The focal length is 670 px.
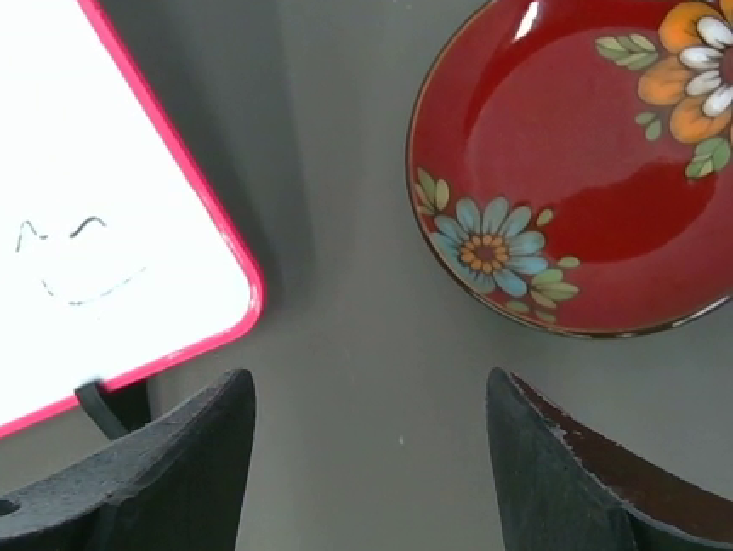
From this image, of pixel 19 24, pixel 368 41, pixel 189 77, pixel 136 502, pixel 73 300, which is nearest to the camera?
pixel 136 502

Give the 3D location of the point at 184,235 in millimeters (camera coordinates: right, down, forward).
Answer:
(-76, -17, 283)

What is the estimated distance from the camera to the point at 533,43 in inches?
11.23

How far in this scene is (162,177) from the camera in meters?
0.27

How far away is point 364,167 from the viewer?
31.6 centimetres

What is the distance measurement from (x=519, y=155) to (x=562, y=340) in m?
0.08

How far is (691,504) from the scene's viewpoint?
75mm

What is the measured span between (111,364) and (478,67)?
214 millimetres

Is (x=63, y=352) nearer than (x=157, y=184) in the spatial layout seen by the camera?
No

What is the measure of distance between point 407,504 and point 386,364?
0.06 m

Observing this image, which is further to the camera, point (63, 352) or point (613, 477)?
point (63, 352)

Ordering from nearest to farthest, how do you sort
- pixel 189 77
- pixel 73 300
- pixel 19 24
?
pixel 19 24
pixel 73 300
pixel 189 77

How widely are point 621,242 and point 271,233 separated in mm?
163

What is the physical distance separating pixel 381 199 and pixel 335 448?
0.11 metres

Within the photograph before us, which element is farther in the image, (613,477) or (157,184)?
(157,184)

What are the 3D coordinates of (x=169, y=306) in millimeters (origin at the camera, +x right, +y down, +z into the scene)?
(-87, 14, 296)

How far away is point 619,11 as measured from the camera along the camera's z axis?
27.2 centimetres

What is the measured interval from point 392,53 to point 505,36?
60 mm

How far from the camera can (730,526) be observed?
0.216 feet

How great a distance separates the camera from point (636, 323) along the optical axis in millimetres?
245

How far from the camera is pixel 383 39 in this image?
0.33 meters

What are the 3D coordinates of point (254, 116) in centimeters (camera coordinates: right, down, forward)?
(-5.8, -8.2, 34.8)

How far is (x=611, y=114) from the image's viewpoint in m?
0.27
